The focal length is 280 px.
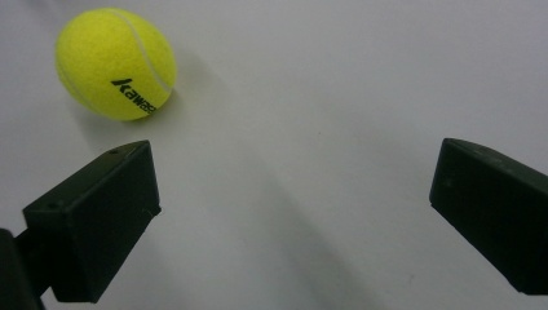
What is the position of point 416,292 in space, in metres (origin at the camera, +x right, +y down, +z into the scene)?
(0.074, 0.072, 0.145)

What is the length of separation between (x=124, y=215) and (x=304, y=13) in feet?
0.810

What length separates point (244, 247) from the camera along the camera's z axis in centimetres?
15.6

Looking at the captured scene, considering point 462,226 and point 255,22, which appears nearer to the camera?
point 462,226

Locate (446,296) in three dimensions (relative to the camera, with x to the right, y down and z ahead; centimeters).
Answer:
(8.9, 7.3, 14.4)

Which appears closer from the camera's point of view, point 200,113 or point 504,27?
point 200,113

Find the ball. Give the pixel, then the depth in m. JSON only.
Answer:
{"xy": [118, 62], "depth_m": 0.151}

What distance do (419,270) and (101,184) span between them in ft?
0.512

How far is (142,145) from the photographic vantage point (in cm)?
8.4

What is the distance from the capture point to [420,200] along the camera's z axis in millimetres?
170

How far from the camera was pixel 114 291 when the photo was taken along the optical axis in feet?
0.476

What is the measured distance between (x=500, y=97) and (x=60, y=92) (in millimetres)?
334

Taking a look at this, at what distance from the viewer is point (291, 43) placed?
239mm

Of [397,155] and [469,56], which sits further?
[469,56]

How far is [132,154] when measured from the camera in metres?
0.079

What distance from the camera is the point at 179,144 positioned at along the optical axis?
18.9 cm

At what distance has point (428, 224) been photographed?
0.163 m

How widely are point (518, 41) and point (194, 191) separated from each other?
29.7cm
